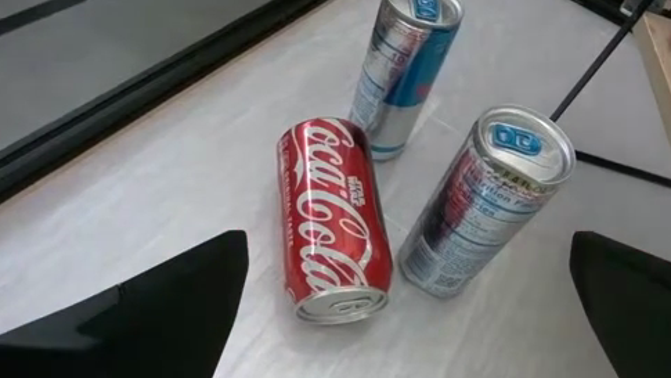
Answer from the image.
The depth of the spot at pixel column 141, row 45 is 158.2cm.
Given the spot at pixel column 136, row 216 and the spot at pixel column 215, row 273, the farther one from the lens is the spot at pixel column 136, row 216.
The distance from the camera to the spot at pixel column 213, row 94 comes out to 37.7cm.
The spot at pixel column 432, row 27 lies at roughly 26.1cm from the camera.
The distance from the camera to the spot at pixel column 245, row 294 is 28.8cm.
Taking depth into account, the spot at pixel column 213, row 94 and the spot at pixel column 245, row 294 are 17.6cm apart.
By my estimate, the spot at pixel column 656, row 261 is 8.2cm from the camera.
